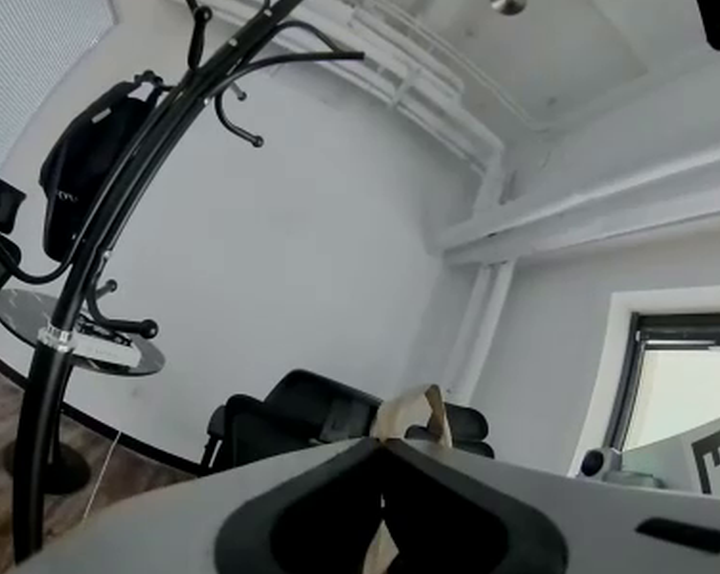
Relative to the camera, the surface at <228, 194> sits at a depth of 1.699 meters.
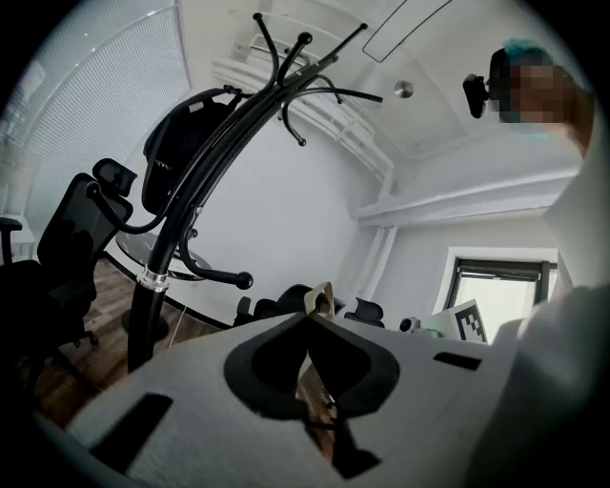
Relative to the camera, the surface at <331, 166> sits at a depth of 1.859 meters.
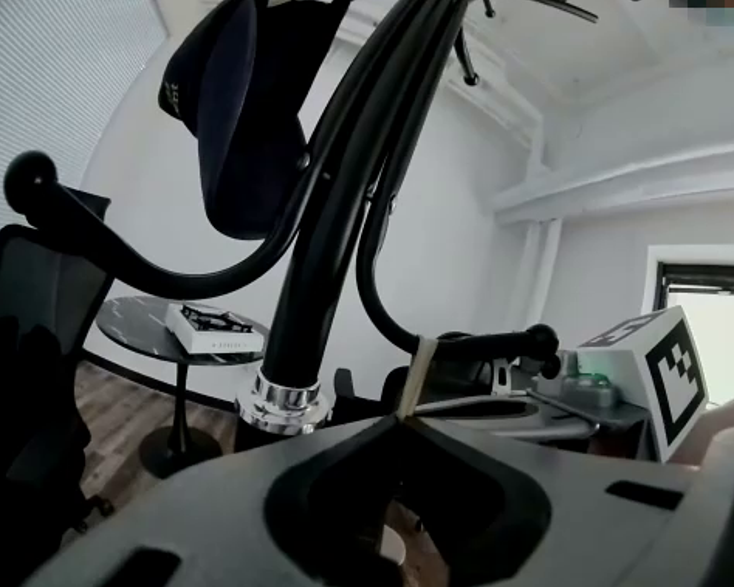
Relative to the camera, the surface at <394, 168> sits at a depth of 0.121 meters.
